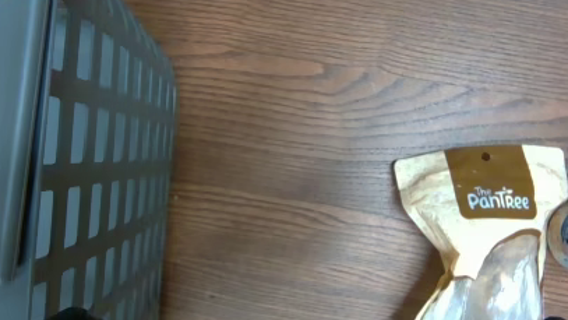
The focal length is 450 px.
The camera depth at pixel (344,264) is 402 millimeters.
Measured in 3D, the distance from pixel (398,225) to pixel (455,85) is 135 millimeters.
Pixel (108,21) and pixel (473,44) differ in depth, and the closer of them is pixel (108,21).
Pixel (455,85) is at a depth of 396 millimeters.
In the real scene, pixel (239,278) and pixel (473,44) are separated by 297 millimeters, point to point.
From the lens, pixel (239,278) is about 410 millimeters away.
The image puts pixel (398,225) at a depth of 399 millimeters.
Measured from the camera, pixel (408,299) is 397 millimeters away.
